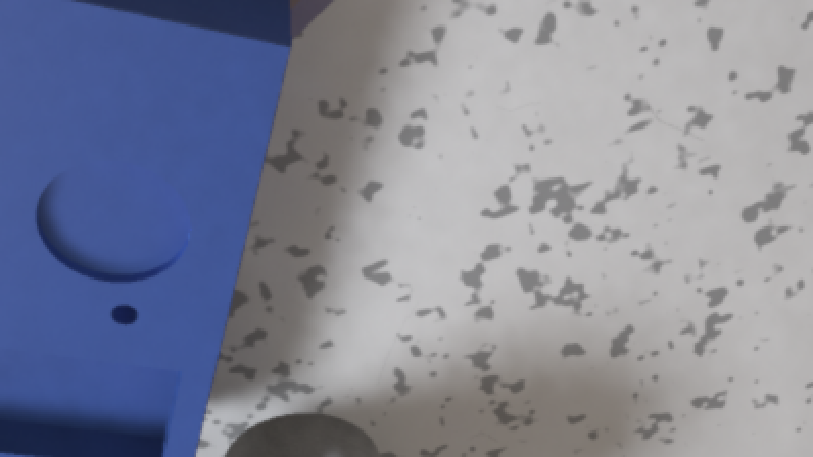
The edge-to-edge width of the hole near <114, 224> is 41mm.
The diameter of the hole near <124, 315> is 8mm.
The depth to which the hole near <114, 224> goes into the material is 4mm.
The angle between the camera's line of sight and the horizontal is 54 degrees.
